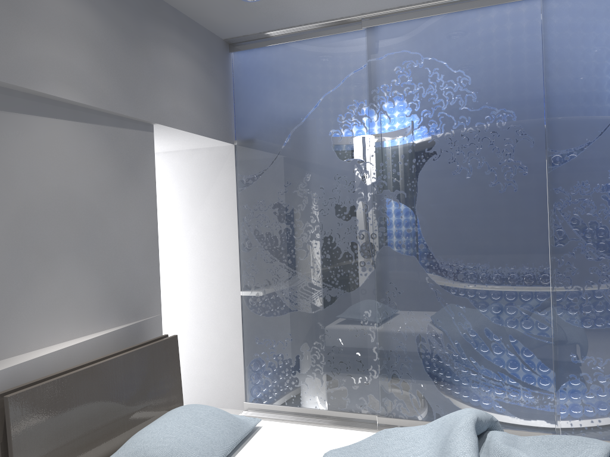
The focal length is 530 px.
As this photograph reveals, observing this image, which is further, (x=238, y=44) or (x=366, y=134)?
(x=238, y=44)

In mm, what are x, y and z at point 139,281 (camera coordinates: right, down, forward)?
(-906, 289, 2895)

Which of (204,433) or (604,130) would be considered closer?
(204,433)

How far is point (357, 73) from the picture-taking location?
3.57m

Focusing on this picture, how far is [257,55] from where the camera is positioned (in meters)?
3.83

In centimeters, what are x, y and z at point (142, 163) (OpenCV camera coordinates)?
(-91, -36, 295)

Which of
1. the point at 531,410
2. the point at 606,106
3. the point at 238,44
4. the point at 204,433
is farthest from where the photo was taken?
the point at 238,44

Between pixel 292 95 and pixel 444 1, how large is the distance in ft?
3.80

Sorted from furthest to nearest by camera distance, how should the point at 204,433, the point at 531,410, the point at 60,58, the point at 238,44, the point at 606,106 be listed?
the point at 238,44, the point at 531,410, the point at 606,106, the point at 60,58, the point at 204,433

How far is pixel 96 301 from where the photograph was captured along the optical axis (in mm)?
2592

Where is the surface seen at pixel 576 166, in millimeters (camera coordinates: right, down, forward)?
(1576, -357, 3061)

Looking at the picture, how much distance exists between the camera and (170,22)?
10.5 ft

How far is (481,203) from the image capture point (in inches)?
129

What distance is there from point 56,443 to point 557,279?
2.73 metres

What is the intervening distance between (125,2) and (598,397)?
3.44 m

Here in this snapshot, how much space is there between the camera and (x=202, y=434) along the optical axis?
2166mm

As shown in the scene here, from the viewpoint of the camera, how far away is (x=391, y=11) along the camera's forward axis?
3.42 meters

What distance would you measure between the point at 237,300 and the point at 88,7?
222cm

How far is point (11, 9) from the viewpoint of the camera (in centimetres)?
212

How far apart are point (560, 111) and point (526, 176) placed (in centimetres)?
41

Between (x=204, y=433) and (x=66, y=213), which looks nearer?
(x=204, y=433)

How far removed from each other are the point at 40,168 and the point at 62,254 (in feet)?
1.30

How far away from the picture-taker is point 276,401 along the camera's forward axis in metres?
3.85
